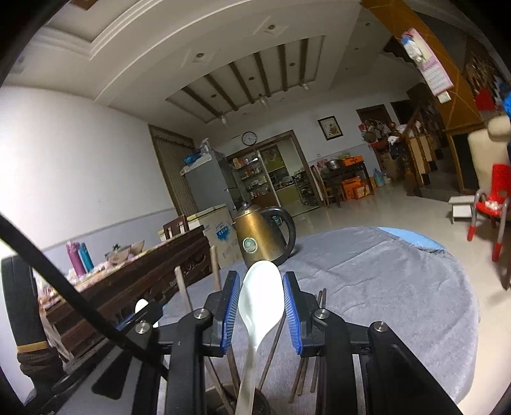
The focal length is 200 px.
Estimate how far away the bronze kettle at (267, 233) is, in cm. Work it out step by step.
Real span ≈ 18.7 cm
Edge pixels: (237, 235), (295, 232)
Span in pixels = sqrt((295 - 237)^2 + (235 - 232)^2) = 58 px
Depth = focal length * real span / span in pixels = 200 * 18.7 / 58 = 64.5 cm
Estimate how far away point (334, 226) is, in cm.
268.7
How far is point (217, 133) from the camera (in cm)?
445.4
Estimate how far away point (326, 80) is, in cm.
325.9
